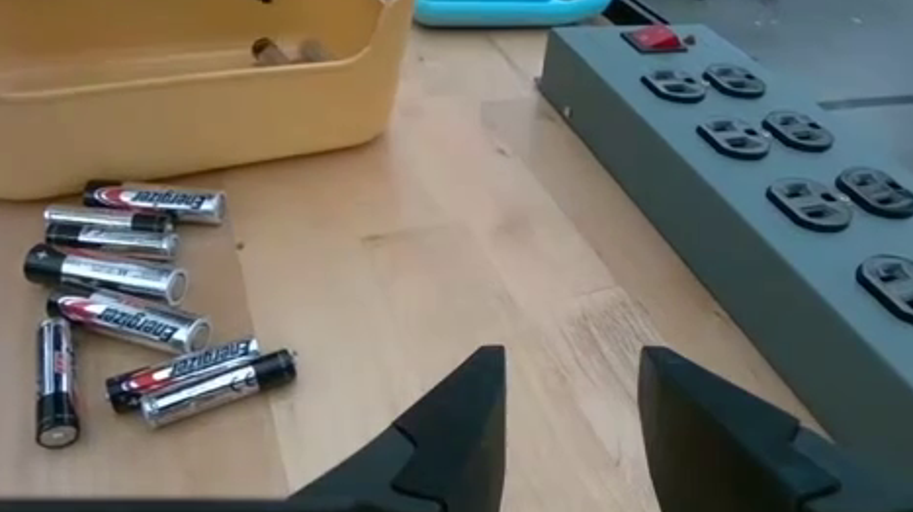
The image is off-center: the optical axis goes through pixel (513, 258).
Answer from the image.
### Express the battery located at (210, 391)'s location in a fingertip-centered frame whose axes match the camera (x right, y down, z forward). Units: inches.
(-4.0, 0.8, 3.1)

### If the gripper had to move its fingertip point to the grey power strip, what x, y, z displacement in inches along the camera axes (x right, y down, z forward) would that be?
(4.0, 0.6, 3.3)

